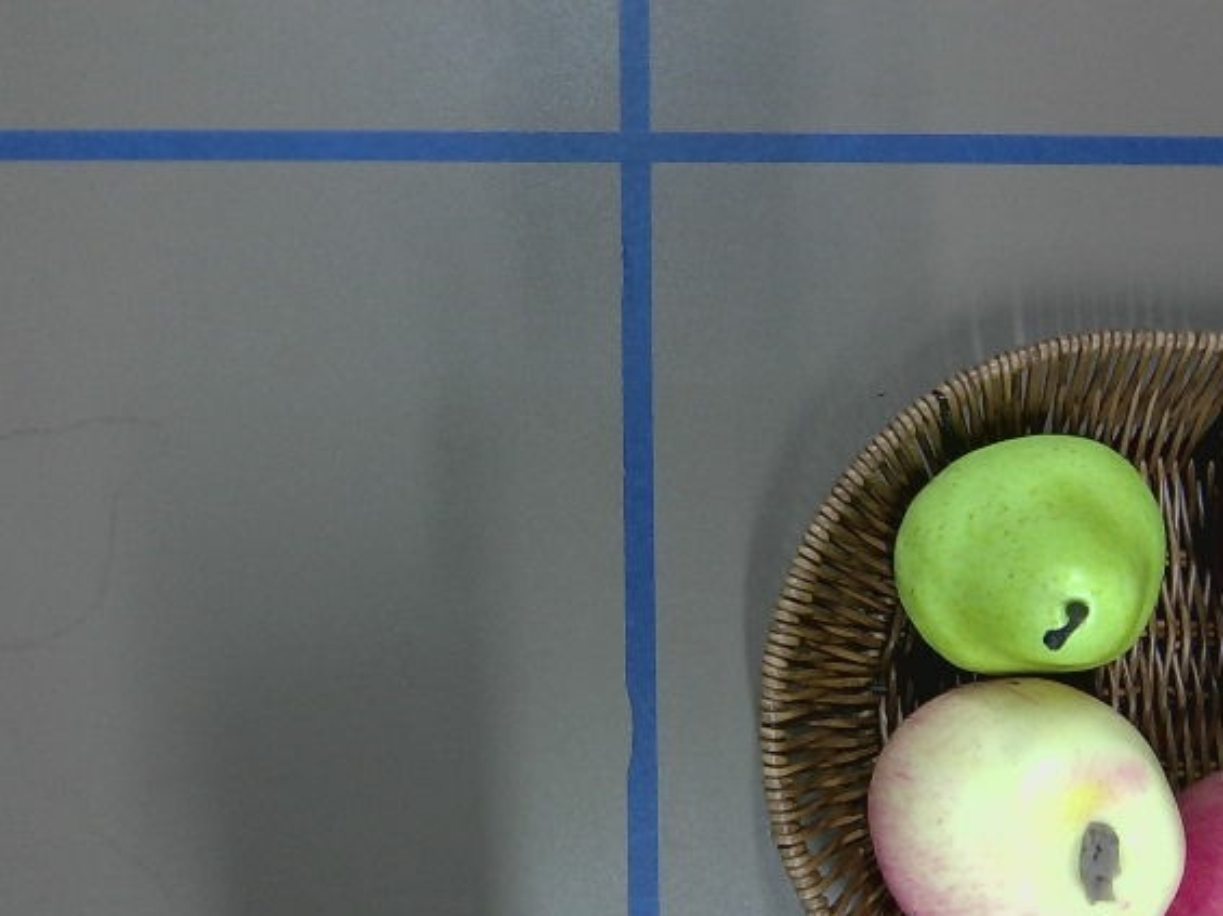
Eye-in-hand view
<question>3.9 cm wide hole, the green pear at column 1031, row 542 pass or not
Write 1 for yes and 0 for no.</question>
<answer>0</answer>
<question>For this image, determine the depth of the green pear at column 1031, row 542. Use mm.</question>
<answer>approximately 265 mm</answer>
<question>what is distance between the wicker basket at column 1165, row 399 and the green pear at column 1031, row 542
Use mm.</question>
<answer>approximately 90 mm</answer>
